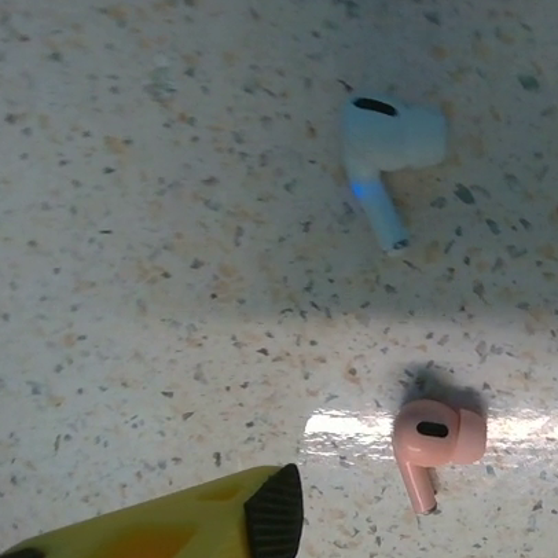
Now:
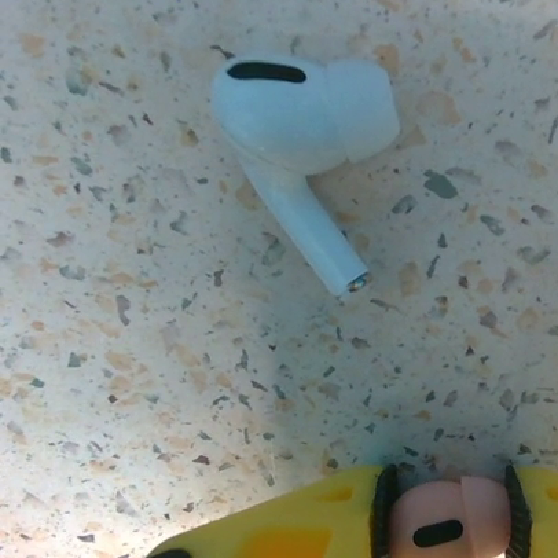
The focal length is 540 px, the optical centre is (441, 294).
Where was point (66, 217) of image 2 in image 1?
[218, 168]
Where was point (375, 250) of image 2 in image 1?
[414, 228]
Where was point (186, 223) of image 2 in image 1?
[294, 186]
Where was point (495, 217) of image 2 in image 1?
[495, 222]
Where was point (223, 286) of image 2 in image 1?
[308, 232]
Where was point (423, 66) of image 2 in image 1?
[468, 118]
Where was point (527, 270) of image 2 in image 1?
[510, 260]
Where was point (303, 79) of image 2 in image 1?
[394, 114]
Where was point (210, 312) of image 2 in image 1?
[295, 248]
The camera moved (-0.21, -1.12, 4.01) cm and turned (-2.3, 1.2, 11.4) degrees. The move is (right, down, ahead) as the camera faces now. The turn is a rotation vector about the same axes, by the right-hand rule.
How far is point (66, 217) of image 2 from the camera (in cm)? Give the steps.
In image 1: (218, 168)
Lens distortion: small
With the camera's turn undone = (218, 168) rotated by (2.3, -1.2, -11.4) degrees = (180, 193)
Disparity in x = 180 - 66 = 114 px
Pixels from centre = 180 - 441 = -261 px
Depth = (focal length * move right - pixels from centre * move ahead) / disparity = (540 * (-0.21) - (-261) * 4.01) / 114 = (-113.4 - (-1046.61)) / 114 = 933.21 / 114 = 8.2 cm
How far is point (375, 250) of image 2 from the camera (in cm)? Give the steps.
In image 1: (414, 228)
Lens distortion: small
With the camera's turn undone = (414, 228) rotated by (2.3, -1.2, -11.4) degrees = (388, 214)
Disparity in y = 214 - 250 = -36 px
Pixels from centre = 214 - 294 = -80 px
Depth = (focal length * move down - pixels from centre * move ahead) / disparity = (540 * (-1.12) - (-80) * 4.01) / (-36) = (-604.8 - (-320.8)) / (-36) = -284 / (-36) = 7.9 cm
